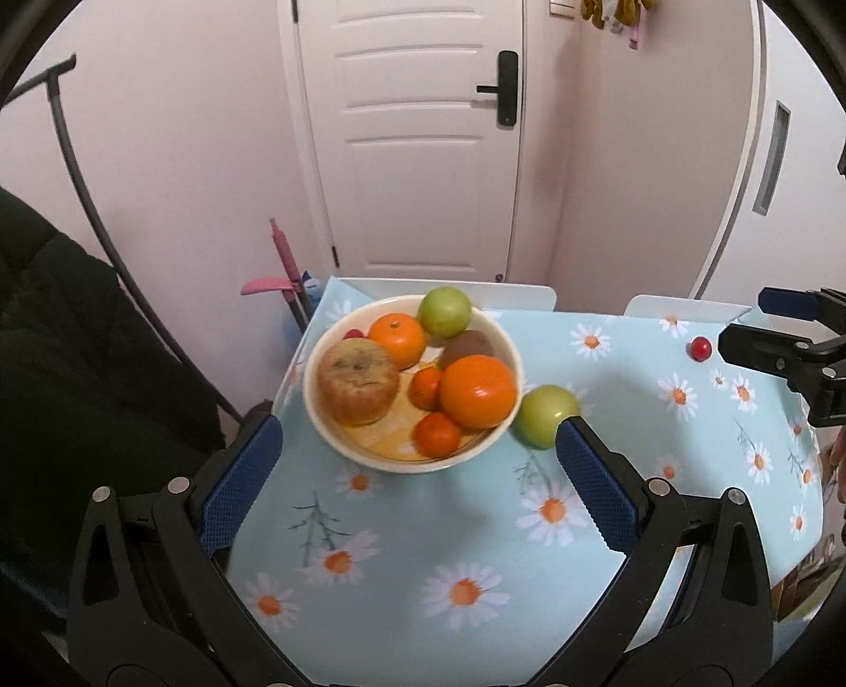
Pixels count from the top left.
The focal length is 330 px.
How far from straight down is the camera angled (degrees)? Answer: 41 deg
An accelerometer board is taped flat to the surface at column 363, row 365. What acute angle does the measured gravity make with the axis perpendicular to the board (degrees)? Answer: 11 deg
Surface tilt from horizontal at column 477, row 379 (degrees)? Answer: 8 deg
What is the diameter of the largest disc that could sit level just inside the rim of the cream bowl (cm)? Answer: 18 centimetres
